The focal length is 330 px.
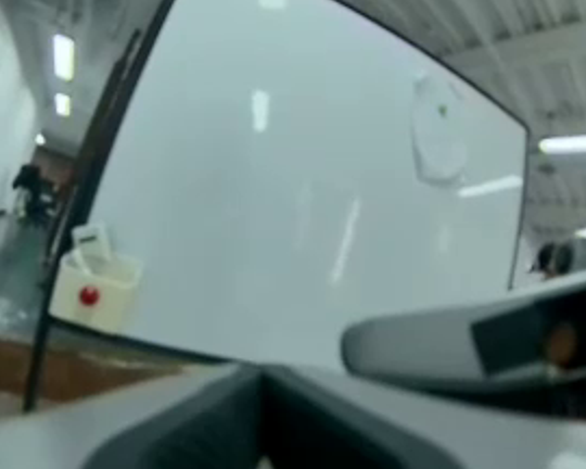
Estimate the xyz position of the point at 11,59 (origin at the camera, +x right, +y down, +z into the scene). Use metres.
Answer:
(-3.055, -1.885, 2.519)

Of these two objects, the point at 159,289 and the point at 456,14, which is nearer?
the point at 159,289

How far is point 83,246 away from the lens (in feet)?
1.563

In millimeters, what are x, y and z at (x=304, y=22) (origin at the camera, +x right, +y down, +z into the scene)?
(37, -492, 674)

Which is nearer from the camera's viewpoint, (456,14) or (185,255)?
(185,255)

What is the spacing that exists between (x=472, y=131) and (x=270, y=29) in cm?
64.8

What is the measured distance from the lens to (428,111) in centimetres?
81.6

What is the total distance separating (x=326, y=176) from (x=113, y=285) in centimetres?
47.1

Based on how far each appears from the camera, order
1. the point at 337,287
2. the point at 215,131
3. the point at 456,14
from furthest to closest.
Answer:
the point at 456,14
the point at 337,287
the point at 215,131

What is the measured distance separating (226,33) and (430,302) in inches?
32.00

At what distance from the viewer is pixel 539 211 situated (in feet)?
12.833

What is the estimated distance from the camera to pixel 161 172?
22.36 inches

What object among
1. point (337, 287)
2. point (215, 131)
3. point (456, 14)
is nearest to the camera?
point (215, 131)

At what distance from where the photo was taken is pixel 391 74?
0.771m

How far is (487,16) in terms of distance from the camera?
182.0 centimetres

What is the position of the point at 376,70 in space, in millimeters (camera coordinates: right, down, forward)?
(216, -405, 752)

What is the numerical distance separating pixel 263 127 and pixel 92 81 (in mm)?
4232

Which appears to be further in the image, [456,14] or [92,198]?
[456,14]

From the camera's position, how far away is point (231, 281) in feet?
2.053

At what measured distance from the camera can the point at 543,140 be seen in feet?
9.061

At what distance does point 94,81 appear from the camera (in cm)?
352.3

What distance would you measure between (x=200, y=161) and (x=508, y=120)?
1010 millimetres

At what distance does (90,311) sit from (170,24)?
570mm
